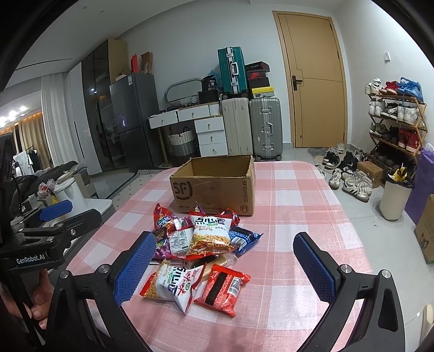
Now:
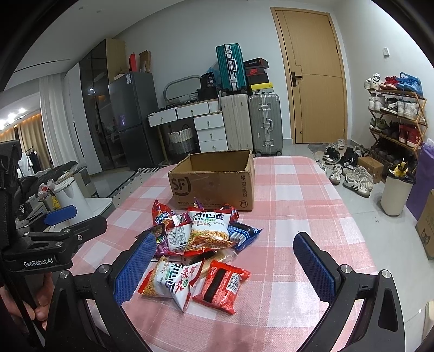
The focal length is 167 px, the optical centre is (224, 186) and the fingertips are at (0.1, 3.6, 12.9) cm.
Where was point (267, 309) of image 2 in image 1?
[267, 312]
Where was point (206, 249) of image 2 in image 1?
[208, 253]
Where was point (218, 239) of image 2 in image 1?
[220, 244]
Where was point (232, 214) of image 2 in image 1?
[233, 218]
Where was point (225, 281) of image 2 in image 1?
[226, 285]
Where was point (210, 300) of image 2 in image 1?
[212, 303]
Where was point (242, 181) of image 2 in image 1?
[244, 186]
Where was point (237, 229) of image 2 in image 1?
[238, 233]
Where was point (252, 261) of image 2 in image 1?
[252, 265]
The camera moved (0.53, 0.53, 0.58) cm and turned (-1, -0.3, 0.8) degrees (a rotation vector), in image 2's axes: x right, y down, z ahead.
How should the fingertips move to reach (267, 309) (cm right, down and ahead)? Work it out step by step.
In image 1: (267, 312)
Lens distortion: too large to triangulate
Estimated depth ≈ 20.2 cm
Right of the camera ≈ 6.7 cm
Down from the camera ≈ 19.2 cm
Offset = (right, down, depth) − fingertips = (6.7, 19.2, 20.2) − (0.1, 3.6, 12.9) = (6.6, 15.6, 7.3) cm
Between the fingers? no
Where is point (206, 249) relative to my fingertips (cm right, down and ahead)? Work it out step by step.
In image 1: (208, 253)
Lens distortion: small
With the camera's turn undone = (208, 253) rotated by (1, 0.3, -0.8) degrees = (210, 250)
Shift in x = 210 − 206 = 4 px, too small to triangulate
Estimated depth ≈ 27.8 cm
Right of the camera ≈ -3.2 cm
Down from the camera ≈ 11.0 cm
Offset = (right, down, depth) − fingertips = (-3.2, 11.0, 27.8) − (0.1, 3.6, 12.9) = (-3.3, 7.4, 14.9) cm
Between the fingers? no
